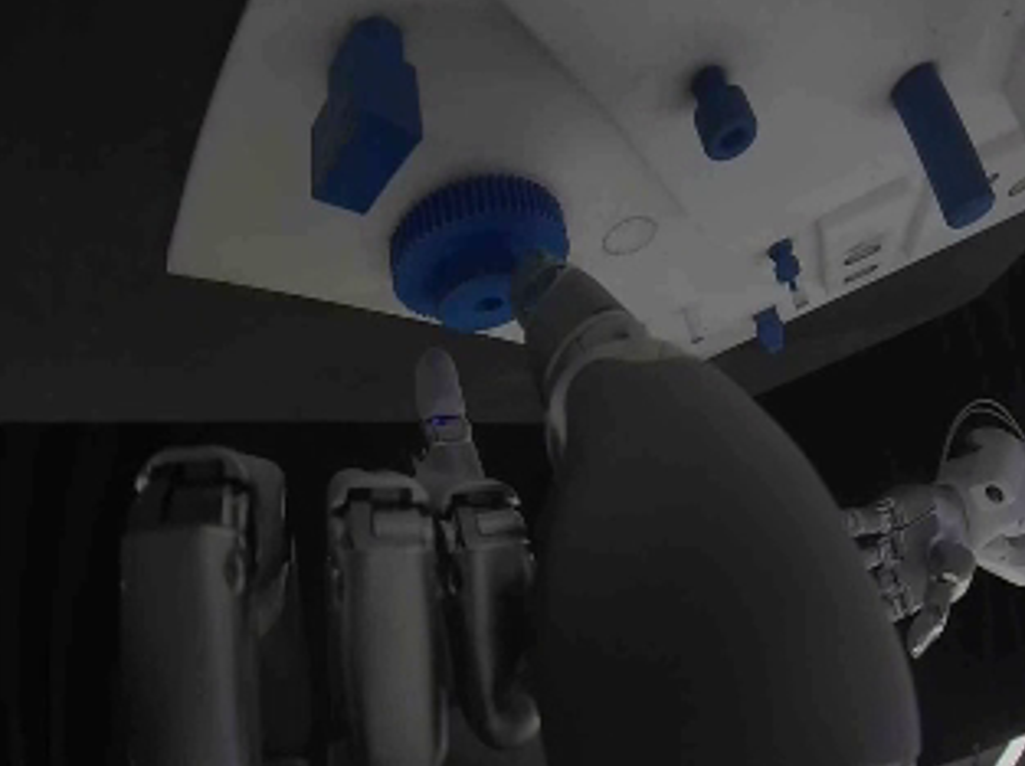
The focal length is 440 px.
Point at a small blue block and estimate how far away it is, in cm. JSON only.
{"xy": [368, 106], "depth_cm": 6.2}
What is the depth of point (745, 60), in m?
0.082
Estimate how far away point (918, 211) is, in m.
0.190
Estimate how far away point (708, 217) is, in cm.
14.5
